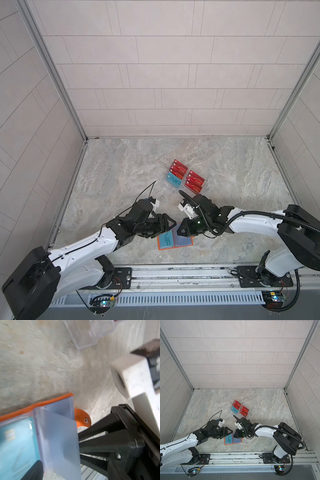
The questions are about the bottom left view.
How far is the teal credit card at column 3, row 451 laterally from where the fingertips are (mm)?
Just about 73 mm to the left.
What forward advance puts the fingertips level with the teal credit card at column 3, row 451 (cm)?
About 2.0 cm along the axis.
